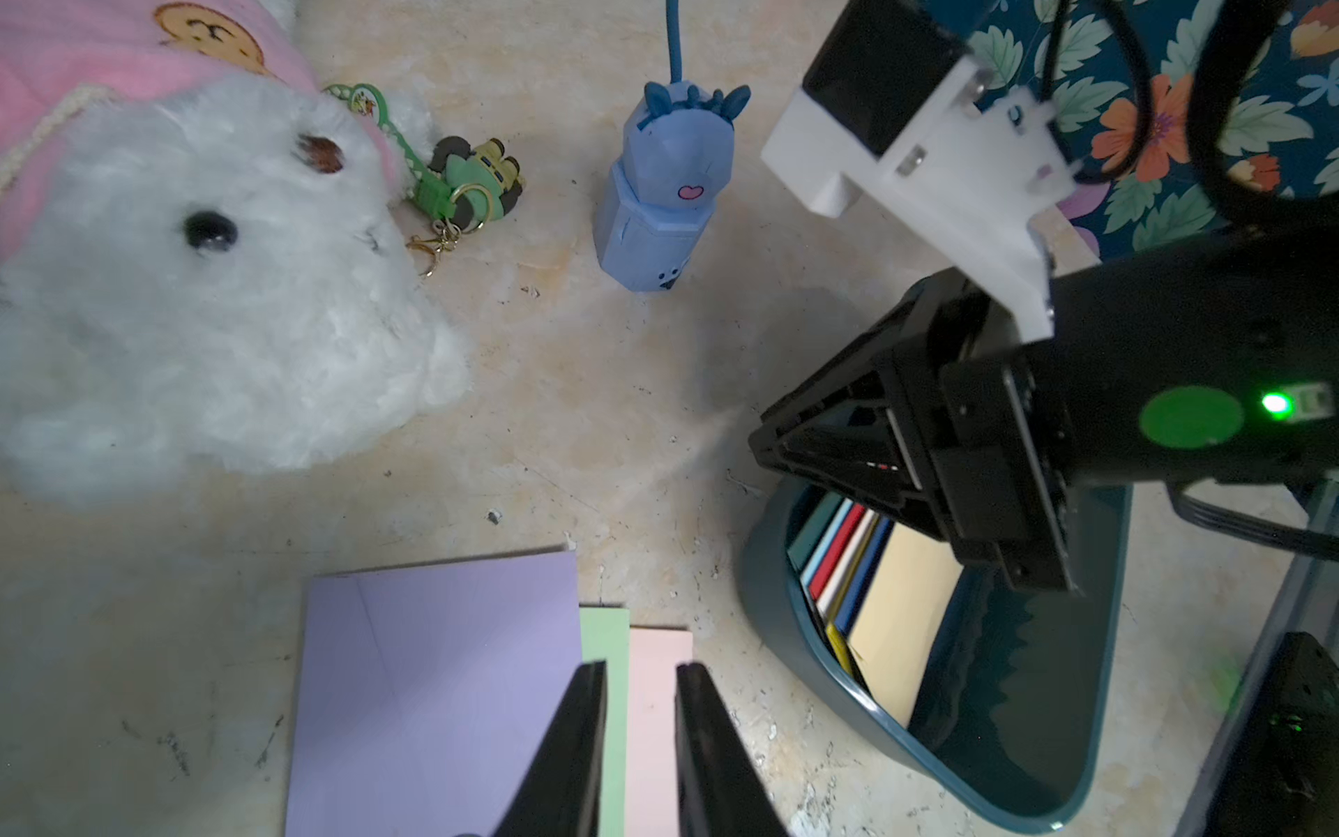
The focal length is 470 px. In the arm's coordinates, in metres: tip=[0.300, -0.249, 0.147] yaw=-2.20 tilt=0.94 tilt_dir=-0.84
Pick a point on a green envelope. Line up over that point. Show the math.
Green envelope: at (600, 641)
Where the gripper would land: (566, 670)
Error right in the picture ≈ 0.015 m
Error up in the picture ≈ 0.011 m
Picture right, in the arm's axes = (cos(yaw), sin(yaw)) = (cos(-2.20), sin(-2.20)) = (-0.589, -0.808)
Picture up, in the arm's axes = (-sin(yaw), cos(yaw)) = (0.808, -0.589)
Move = error right * picture right + error up * picture up = 0.015 * (-0.589, -0.808) + 0.011 * (0.808, -0.589) = (0.000, -0.019) m
Target = tip + move = (0.300, -0.249) + (0.000, -0.019) = (0.300, -0.268) m
Length of the move = sqrt(0.000^2 + (-0.019)^2) = 0.019 m
Lined up already (within 0.02 m)? 0.019 < 0.02, so yes
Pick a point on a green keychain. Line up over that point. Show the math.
Green keychain: at (463, 176)
Where the gripper would land: (566, 670)
Error right in the picture ≈ -0.078 m
Error up in the picture ≈ 0.233 m
Picture right, in the arm's axes = (cos(yaw), sin(yaw)) = (cos(-2.20), sin(-2.20)) = (-0.589, -0.808)
Picture up, in the arm's axes = (-sin(yaw), cos(yaw)) = (0.808, -0.589)
Move = error right * picture right + error up * picture up = -0.078 * (-0.589, -0.808) + 0.233 * (0.808, -0.589) = (0.234, -0.074) m
Target = tip + move = (0.300, -0.249) + (0.234, -0.074) = (0.534, -0.323) m
Length of the move = sqrt(0.234^2 + (-0.074)^2) = 0.245 m
Lined up already (within 0.02 m)? 0.245 >= 0.02, so no
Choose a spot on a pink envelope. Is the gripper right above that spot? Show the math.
Pink envelope: at (655, 695)
Where the gripper would land: (566, 670)
Error right in the picture ≈ 0.043 m
Error up in the picture ≈ -0.010 m
Picture right, in the arm's axes = (cos(yaw), sin(yaw)) = (cos(-2.20), sin(-2.20)) = (-0.589, -0.808)
Picture up, in the arm's axes = (-sin(yaw), cos(yaw)) = (0.808, -0.589)
Move = error right * picture right + error up * picture up = 0.043 * (-0.589, -0.808) + (-0.010) * (0.808, -0.589) = (-0.033, -0.029) m
Target = tip + move = (0.300, -0.249) + (-0.033, -0.029) = (0.267, -0.278) m
Length of the move = sqrt((-0.033)^2 + (-0.029)^2) = 0.044 m
Lined up (within 0.02 m)? 0.044 >= 0.02, so no
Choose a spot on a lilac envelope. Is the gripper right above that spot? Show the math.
Lilac envelope: at (434, 688)
Where the gripper would land: (566, 670)
Error right in the picture ≈ -0.054 m
Error up in the picture ≈ -0.006 m
Picture right, in the arm's axes = (cos(yaw), sin(yaw)) = (cos(-2.20), sin(-2.20)) = (-0.589, -0.808)
Picture up, in the arm's axes = (-sin(yaw), cos(yaw)) = (0.808, -0.589)
Move = error right * picture right + error up * picture up = -0.054 * (-0.589, -0.808) + (-0.006) * (0.808, -0.589) = (0.027, 0.047) m
Target = tip + move = (0.300, -0.249) + (0.027, 0.047) = (0.327, -0.202) m
Length of the move = sqrt(0.027^2 + 0.047^2) = 0.054 m
Lined up (within 0.02 m)? 0.054 >= 0.02, so no
